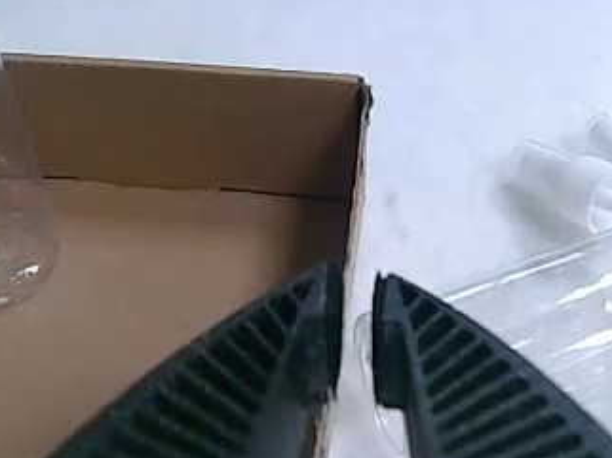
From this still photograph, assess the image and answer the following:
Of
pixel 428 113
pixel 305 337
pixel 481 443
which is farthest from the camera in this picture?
pixel 428 113

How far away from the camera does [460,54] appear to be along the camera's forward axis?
1.199 ft

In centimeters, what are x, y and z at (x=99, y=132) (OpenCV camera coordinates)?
(-7.0, -3.3, 29.9)

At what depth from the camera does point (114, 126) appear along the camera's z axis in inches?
11.65

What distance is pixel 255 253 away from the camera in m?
0.294

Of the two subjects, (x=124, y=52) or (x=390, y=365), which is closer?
(x=390, y=365)

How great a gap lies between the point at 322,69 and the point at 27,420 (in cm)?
18.4

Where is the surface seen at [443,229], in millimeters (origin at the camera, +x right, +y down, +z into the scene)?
(48, 0, 296)

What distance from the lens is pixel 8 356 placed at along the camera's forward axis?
0.895 ft

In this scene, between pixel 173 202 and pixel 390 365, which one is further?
pixel 173 202

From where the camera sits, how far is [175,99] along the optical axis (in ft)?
0.923

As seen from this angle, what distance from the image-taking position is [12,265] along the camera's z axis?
0.934 feet

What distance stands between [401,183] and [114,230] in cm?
10.2

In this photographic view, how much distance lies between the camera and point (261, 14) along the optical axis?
0.397 m

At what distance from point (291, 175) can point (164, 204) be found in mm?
48

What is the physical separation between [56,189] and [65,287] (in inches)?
1.83

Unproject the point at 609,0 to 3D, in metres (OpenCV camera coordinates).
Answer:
(0.142, -0.106, 0.389)

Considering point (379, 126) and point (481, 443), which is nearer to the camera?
point (481, 443)

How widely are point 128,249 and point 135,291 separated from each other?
0.060ft

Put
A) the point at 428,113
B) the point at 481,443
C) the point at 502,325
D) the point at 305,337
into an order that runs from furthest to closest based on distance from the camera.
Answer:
1. the point at 428,113
2. the point at 502,325
3. the point at 305,337
4. the point at 481,443

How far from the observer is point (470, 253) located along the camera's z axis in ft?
0.944

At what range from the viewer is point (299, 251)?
0.293 m

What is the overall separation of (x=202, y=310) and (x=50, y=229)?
6.0 centimetres
